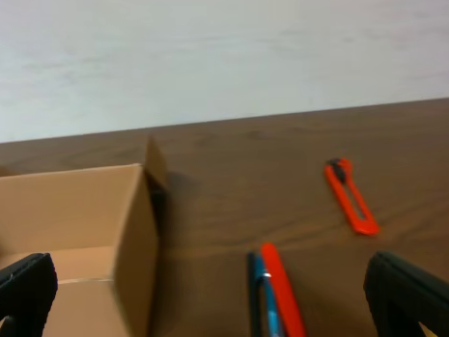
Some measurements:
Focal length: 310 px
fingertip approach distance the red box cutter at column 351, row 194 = 25.4 centimetres
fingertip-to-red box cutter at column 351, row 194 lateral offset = Right by 17.6 centimetres
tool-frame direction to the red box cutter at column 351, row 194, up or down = Down
